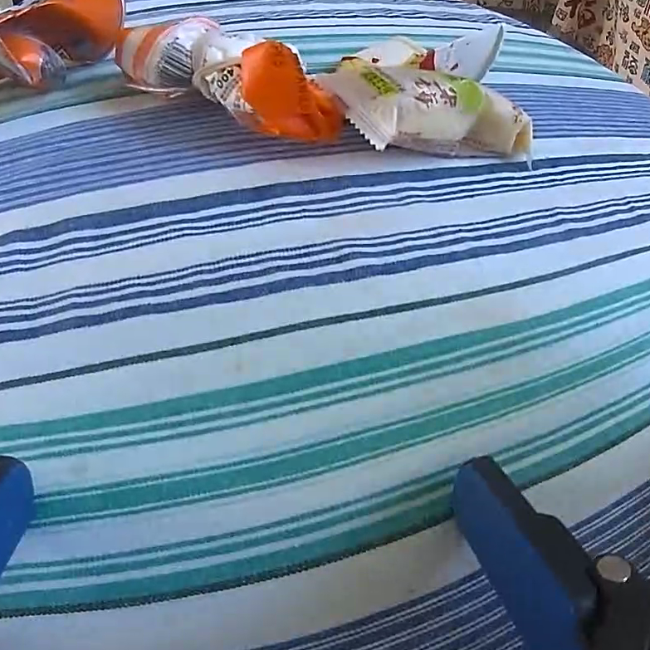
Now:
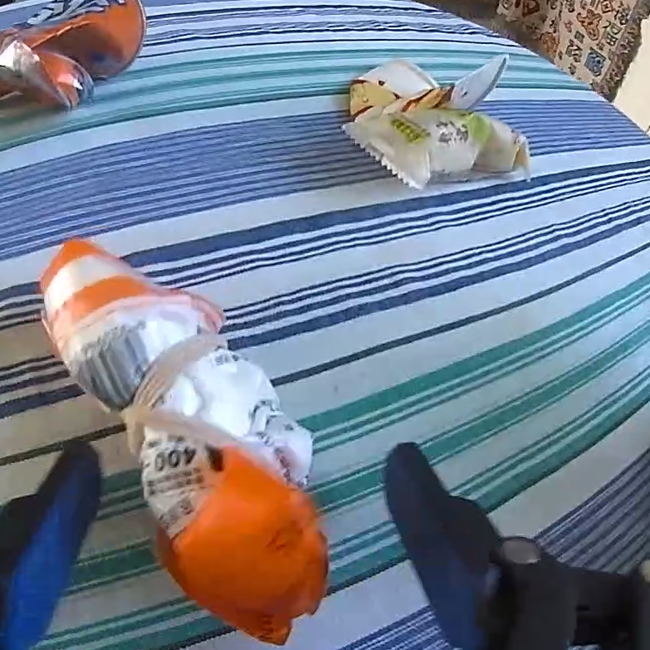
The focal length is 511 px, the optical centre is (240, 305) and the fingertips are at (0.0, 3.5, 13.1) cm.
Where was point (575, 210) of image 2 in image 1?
[588, 195]
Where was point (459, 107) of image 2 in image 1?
[450, 73]
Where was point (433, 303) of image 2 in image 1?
[385, 281]
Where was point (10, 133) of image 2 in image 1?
out of view
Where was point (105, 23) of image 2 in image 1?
[72, 5]
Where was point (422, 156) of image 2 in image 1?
[390, 110]
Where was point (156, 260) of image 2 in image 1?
[83, 226]
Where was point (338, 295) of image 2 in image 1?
[267, 267]
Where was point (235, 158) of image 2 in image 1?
[195, 132]
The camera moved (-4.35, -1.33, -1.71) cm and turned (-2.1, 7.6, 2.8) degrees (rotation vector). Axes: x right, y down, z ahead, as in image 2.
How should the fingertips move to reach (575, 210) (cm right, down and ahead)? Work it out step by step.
In image 1: (588, 195)
Lens distortion: significant, but it mostly cancels in the depth
Without the rotation = (588, 195) rotated by (2.1, -7.6, -2.8) degrees = (493, 170)
Disparity in x = 493 − 575 = -82 px
Pixels from centre = 493 − 240 = 253 px
Depth = (focal length × move right − pixels from centre × move ahead) / disparity = (511 × (-4.35) − 253 × (-1.71)) / (-82) = (-2222.85 − (-432.63)) / (-82) = -1790.22 / (-82) = 21.8 cm
Right of the camera ≈ 17.3 cm
Down from the camera ≈ -4.9 cm
Offset = (right, down, depth) − fingertips = (17.3, -4.9, 21.8) − (0.0, 3.5, 13.1) = (17.3, -8.4, 8.7) cm
Would the fingertips close on that exact spot? no
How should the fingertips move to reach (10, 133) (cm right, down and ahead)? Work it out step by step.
In image 1: out of view, so can't triangulate
Depth by eye ≈ 20.3 cm
Right of the camera ≈ -10.3 cm
Down from the camera ≈ -7.7 cm
Offset = (right, down, depth) − fingertips = (-10.3, -7.7, 20.3) − (0.0, 3.5, 13.1) = (-10.3, -11.2, 7.2) cm
Would the fingertips close on that exact spot? no
